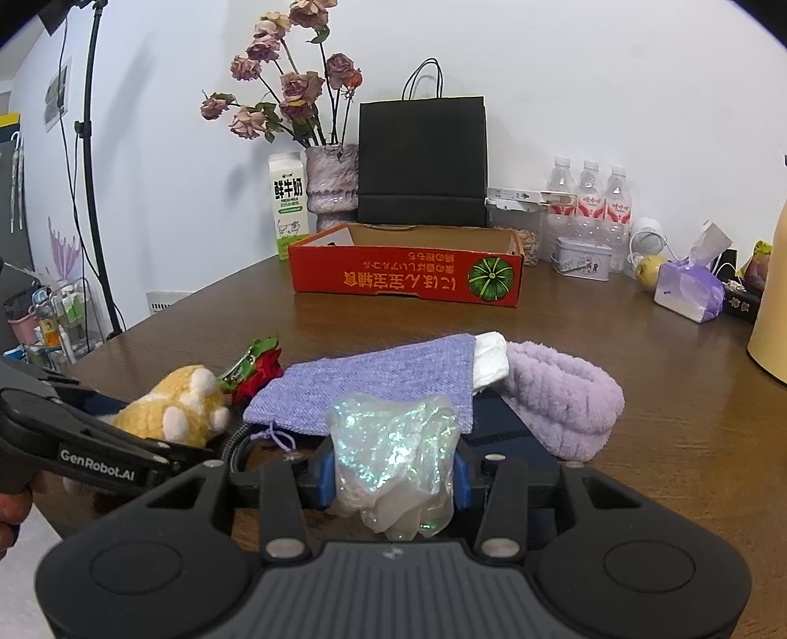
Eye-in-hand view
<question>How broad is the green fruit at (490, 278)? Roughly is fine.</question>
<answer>about 6 cm</answer>
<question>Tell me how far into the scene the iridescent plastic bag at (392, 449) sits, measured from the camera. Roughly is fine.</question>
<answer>about 12 cm</answer>
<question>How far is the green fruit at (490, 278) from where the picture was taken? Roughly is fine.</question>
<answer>about 45 cm</answer>
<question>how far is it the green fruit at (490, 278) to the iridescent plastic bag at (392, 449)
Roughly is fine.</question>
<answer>about 38 cm</answer>
